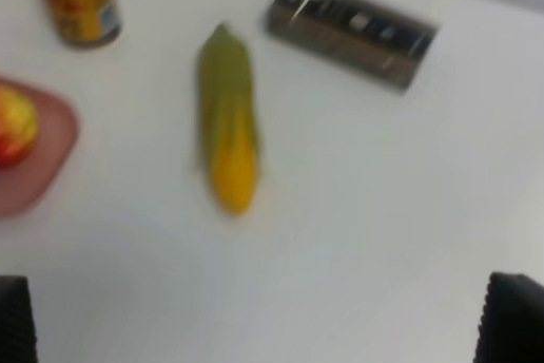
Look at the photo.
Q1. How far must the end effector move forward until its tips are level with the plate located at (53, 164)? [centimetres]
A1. 38.1 centimetres.

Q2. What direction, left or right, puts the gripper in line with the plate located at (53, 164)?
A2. Left.

